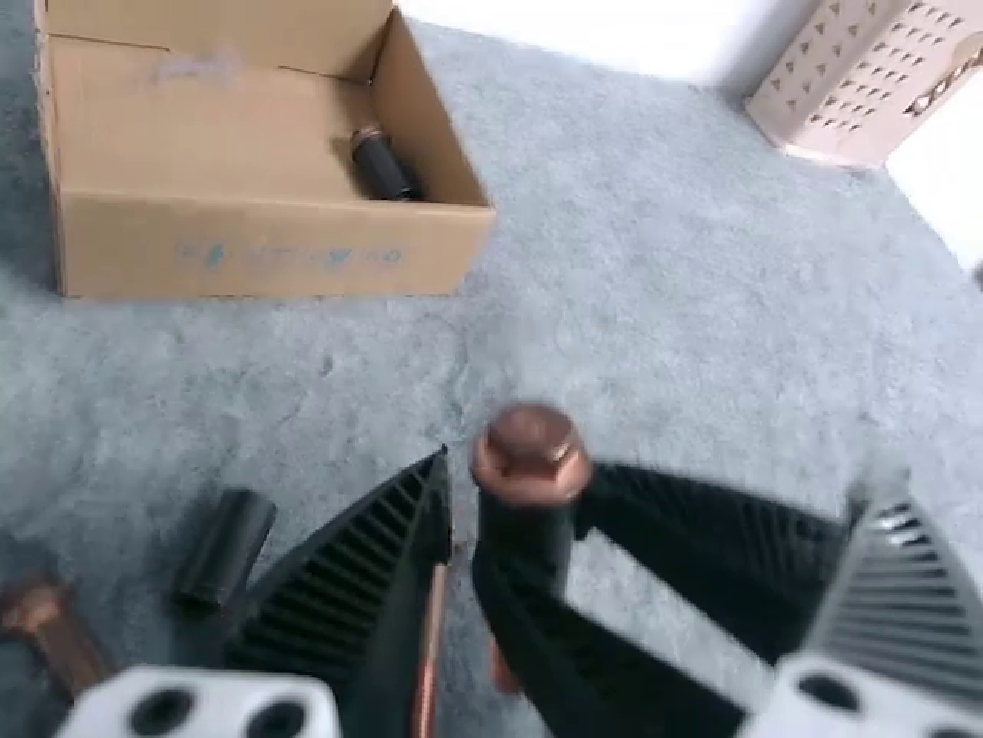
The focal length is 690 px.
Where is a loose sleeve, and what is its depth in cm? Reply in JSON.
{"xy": [223, 545], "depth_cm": 19.9}
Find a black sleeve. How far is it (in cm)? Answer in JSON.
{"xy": [526, 531], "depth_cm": 11.2}
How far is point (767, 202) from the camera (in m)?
0.498
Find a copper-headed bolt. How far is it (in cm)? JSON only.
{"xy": [526, 449], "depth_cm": 10.9}
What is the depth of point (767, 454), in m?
0.336
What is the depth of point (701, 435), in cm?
32.4
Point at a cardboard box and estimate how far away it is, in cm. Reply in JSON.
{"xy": [263, 248], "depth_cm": 24.5}
